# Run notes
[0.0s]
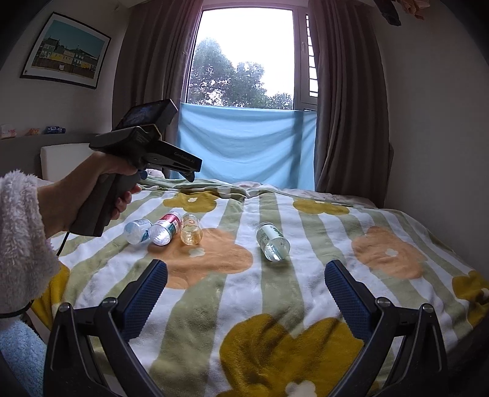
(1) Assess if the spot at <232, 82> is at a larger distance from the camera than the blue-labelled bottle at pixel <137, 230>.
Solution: Yes
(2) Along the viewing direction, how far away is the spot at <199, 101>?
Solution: 125.6 cm
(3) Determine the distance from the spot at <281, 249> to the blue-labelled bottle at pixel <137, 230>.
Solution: 35.6 cm
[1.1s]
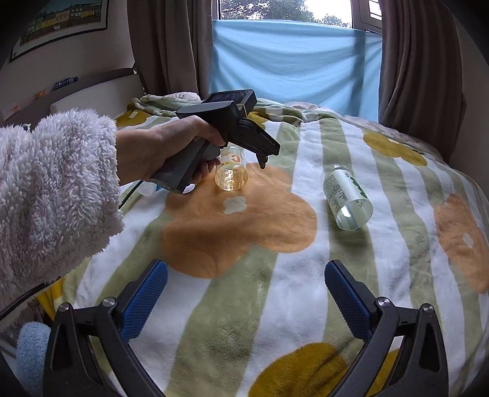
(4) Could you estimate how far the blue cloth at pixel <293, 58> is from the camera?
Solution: 80.1 cm
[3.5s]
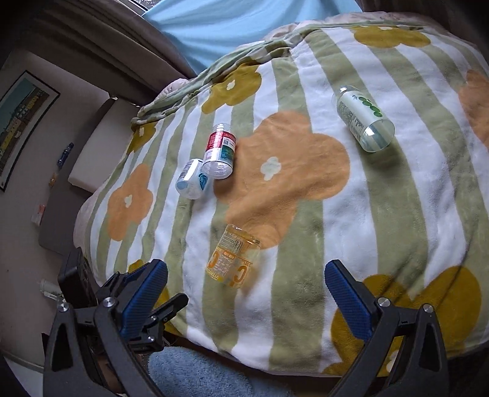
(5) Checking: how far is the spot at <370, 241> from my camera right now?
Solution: 18.3 cm
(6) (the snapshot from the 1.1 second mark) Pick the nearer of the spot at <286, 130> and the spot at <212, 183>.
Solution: The spot at <212, 183>
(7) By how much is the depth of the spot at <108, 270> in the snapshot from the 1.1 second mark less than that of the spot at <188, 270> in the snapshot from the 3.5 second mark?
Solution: 13.2 cm
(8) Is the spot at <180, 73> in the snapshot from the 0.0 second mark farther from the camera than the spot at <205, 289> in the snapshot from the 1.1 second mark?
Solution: Yes
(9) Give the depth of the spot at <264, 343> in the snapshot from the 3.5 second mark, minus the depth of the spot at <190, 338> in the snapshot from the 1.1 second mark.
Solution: 6.7 cm
